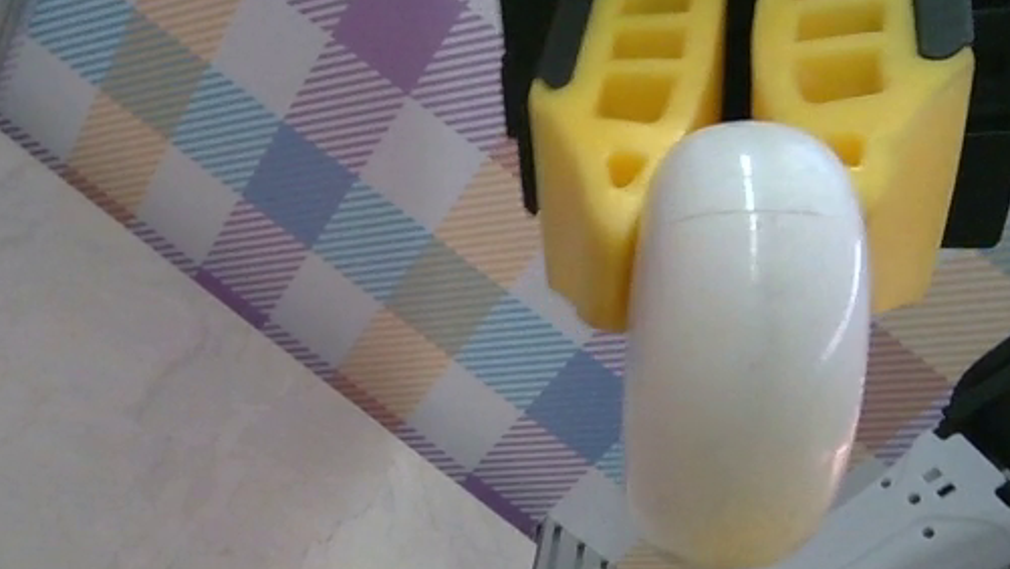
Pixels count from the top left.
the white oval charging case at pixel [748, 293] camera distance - 8 cm.
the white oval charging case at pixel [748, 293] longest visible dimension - 5 cm.
